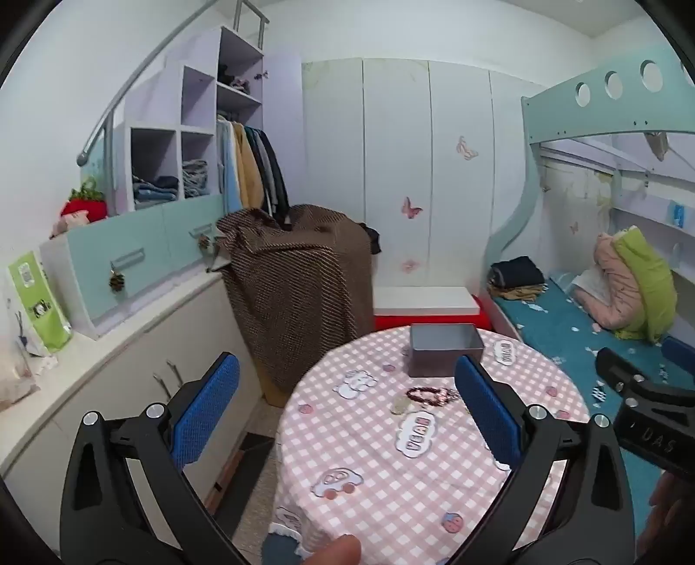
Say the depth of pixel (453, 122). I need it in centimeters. Around 128 cm.
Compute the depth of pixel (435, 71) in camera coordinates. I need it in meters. Around 1.17 m.
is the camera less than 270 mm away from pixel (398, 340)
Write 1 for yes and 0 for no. 0
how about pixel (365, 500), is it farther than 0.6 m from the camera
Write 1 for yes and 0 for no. 0
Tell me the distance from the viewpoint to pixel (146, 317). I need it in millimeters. Around 601 mm.
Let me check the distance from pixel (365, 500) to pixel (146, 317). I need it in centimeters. Around 72 cm.
